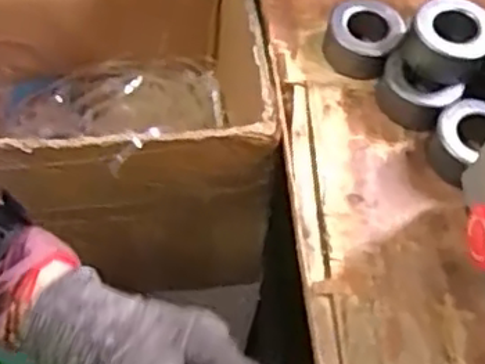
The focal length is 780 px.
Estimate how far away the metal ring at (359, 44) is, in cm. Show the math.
Endpoints: (324, 34), (405, 34)
True size ≈ 6.8 cm
Apparent size = 405 − 324 = 81 px
Depth = focal length × true size / apparent size = 780 × 6.8 / 81 = 65.5 cm
